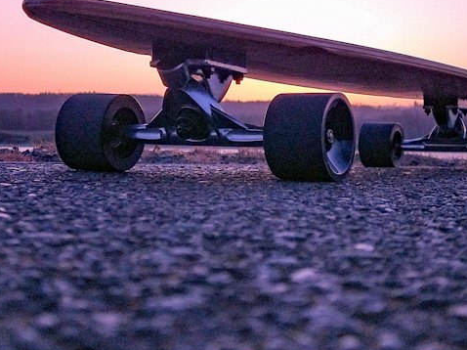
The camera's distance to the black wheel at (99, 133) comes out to 0.779 metres.
